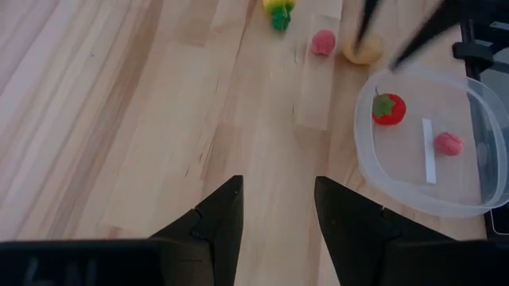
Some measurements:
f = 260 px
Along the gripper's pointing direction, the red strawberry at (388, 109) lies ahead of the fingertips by 20.8 cm.
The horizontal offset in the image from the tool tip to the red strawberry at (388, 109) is 14.8 cm right.
